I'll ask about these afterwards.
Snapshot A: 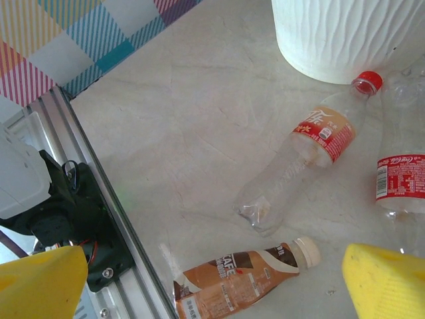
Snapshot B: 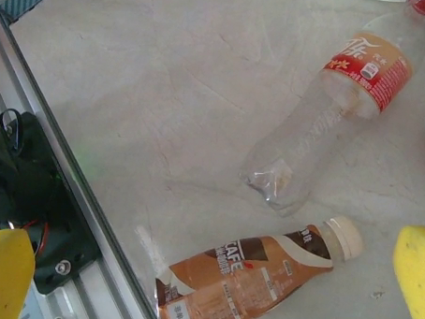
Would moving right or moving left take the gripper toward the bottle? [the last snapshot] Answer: right
